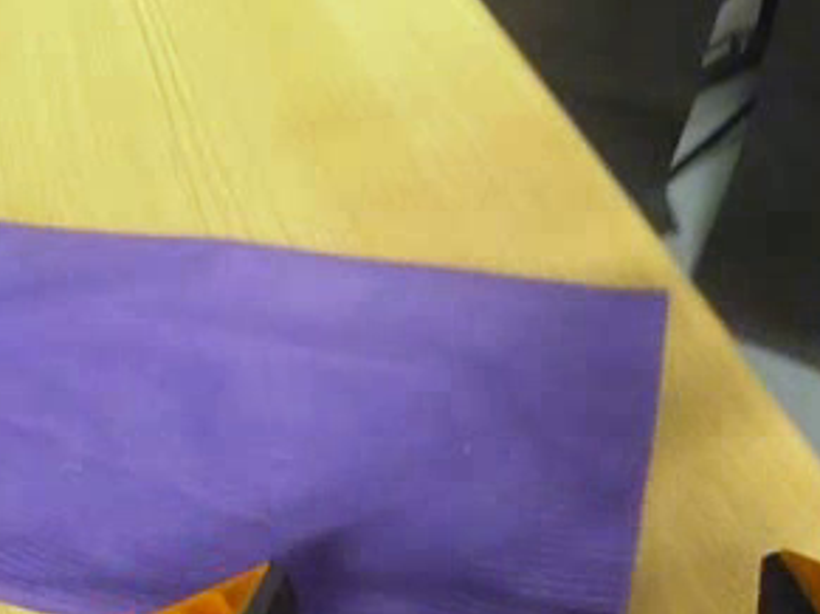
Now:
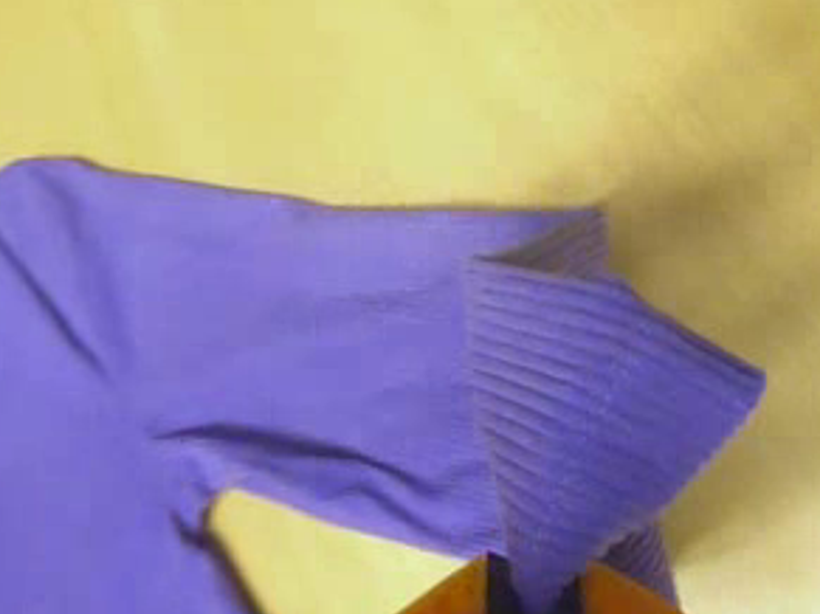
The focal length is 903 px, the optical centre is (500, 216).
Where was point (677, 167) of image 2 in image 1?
[147, 233]
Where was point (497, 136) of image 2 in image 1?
out of view
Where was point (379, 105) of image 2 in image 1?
out of view
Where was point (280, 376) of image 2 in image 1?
out of view
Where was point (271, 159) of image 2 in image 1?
out of view
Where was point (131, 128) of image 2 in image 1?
out of view
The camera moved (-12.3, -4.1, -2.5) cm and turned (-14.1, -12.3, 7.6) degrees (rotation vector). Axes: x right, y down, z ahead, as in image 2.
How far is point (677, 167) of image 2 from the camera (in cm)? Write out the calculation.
Same point in image 1: (147, 233)
Lens distortion: too large to triangulate
Depth ~ 31.7 cm
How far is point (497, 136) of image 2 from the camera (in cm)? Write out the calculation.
Same point in image 1: out of view, so can't triangulate
Depth ~ 34.3 cm
